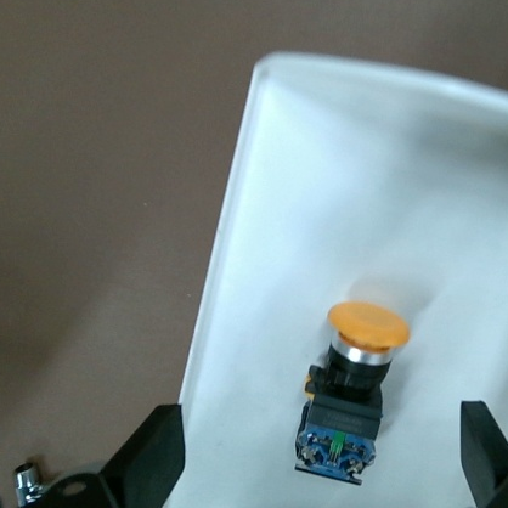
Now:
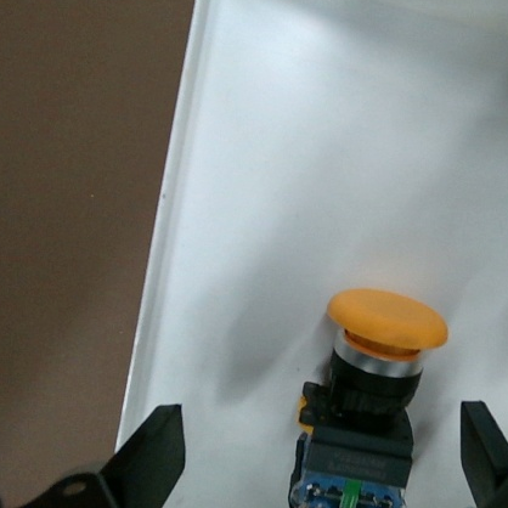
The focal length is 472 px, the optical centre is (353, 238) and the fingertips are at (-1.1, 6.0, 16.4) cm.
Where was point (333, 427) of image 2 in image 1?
[327, 395]
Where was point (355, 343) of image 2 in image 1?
[345, 340]
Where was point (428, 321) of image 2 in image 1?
[396, 327]
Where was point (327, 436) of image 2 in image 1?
[323, 402]
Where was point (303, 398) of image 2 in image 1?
[308, 375]
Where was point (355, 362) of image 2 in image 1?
[344, 353]
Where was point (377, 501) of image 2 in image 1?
[355, 448]
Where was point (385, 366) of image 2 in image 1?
[365, 356]
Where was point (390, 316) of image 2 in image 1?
[371, 323]
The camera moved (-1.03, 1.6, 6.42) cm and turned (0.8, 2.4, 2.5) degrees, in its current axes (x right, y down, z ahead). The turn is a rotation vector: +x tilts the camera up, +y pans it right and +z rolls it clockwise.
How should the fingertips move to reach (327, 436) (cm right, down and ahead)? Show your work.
In image 1: (323, 402)
Lens distortion: small
With the camera's turn undone = (323, 402) rotated by (-0.8, -2.4, -2.5) degrees = (310, 412)
Disparity in y = 412 - 436 = -24 px
Pixels from centre = 412 - 238 = 174 px
Depth = (focal length · move down - pixels from centre · move ahead) / disparity = (472 · 1.6 - 174 · 6.42) / (-24) = (755.2 - 1117.08) / (-24) = -361.88 / (-24) = 15.1 cm
Right of the camera = (x - centre x) · depth / focal length = (327 - 353) · 15.1 / 472 = -0.8 cm
Down from the camera = (y - centre y) · depth / focal length = (436 - 238) · 15.1 / 472 = 6.3 cm
From the fingertips = (right, down, depth) - fingertips = (-0.8, 6.3, 15.1) - (-1.1, 6.0, 16.4) = (0.3, 0.3, -1.3) cm
Would closing now pinch that exact spot? yes
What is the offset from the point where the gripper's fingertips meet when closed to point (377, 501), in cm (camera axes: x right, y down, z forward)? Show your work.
In image 1: (355, 448)
Lens distortion: small
With the camera's turn undone = (355, 448) rotated by (-0.8, -2.4, -2.5) degrees = (345, 456)
Disparity in y = 456 - 501 = -45 px
Pixels from centre = 456 - 238 = 218 px
Depth = (focal length · move down - pixels from centre · move ahead) / disparity = (472 · 1.6 - 218 · 6.42) / (-45) = (755.2 - 1399.56) / (-45) = -644.36 / (-45) = 14.3 cm
Right of the camera = (x - centre x) · depth / focal length = (377 - 353) · 14.3 / 472 = 0.7 cm
Down from the camera = (y - centre y) · depth / focal length = (501 - 238) · 14.3 / 472 = 8.0 cm
From the fingertips = (right, down, depth) - fingertips = (0.7, 8.0, 14.3) - (-1.1, 6.0, 16.4) = (1.8, 2.0, -2.1) cm
Would closing now pinch that exact spot? no
